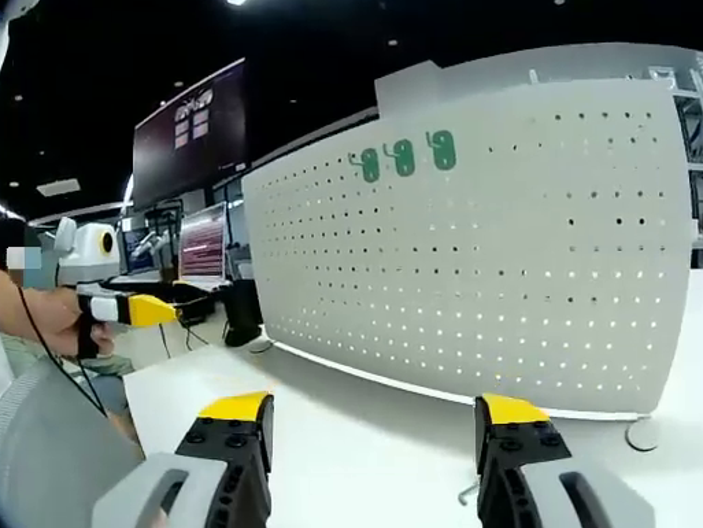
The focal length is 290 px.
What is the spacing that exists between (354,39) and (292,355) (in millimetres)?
2770

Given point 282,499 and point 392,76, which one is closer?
point 282,499

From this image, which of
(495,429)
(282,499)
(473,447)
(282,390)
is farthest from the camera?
(282,390)

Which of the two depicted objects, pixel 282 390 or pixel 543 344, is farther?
pixel 282 390

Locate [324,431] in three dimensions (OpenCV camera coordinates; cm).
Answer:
(-3.7, 21.1, 32.2)

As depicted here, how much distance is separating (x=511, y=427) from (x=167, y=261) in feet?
16.863

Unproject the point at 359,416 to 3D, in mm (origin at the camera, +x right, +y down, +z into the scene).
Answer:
(9, 201, 347)

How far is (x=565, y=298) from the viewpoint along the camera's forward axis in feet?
0.759

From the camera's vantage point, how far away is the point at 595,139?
17.9 cm

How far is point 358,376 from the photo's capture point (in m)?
0.449

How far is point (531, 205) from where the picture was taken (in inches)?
9.44

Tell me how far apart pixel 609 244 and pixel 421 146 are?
229 millimetres

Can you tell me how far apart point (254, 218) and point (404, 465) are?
509mm

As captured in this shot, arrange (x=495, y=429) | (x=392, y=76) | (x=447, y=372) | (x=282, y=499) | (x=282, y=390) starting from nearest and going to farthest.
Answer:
(x=495, y=429)
(x=282, y=499)
(x=447, y=372)
(x=282, y=390)
(x=392, y=76)

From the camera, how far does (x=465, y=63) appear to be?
231.0 cm

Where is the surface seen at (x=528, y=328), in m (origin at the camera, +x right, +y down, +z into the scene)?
(0.188, 0.070, 0.264)

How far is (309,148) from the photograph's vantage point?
1.387 feet

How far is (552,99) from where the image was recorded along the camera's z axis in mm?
196

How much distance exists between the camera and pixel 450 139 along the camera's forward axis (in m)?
0.280

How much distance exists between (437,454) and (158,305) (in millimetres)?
311

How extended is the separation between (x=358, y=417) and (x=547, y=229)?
1.039 feet

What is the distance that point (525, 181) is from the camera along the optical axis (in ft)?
0.782

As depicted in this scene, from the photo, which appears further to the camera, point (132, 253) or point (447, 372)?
point (132, 253)
